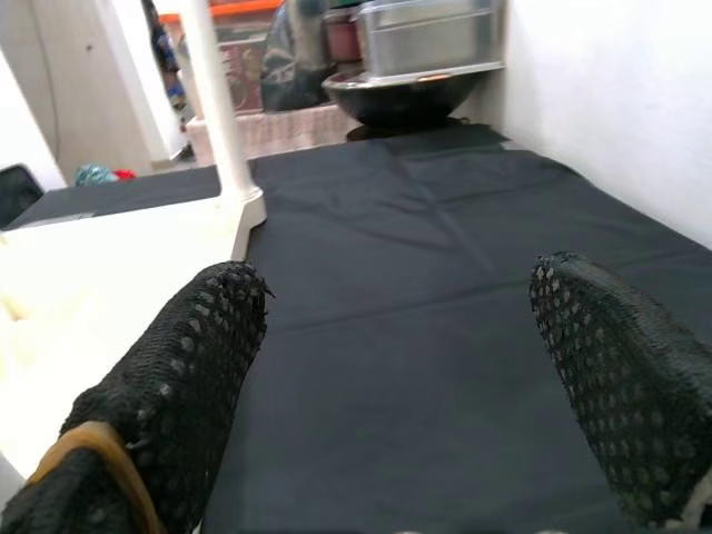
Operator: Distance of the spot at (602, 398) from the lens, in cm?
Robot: Estimated at 7.4 cm.
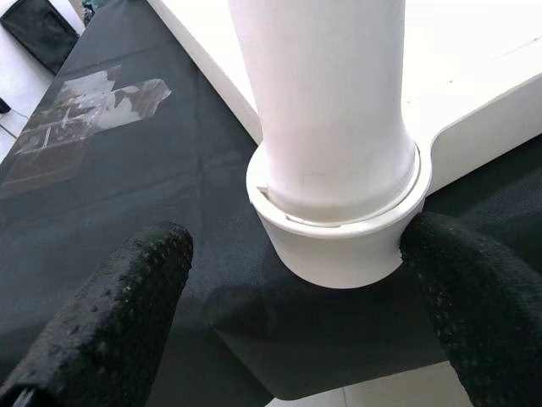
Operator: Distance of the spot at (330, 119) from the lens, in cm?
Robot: Estimated at 6.9 cm.
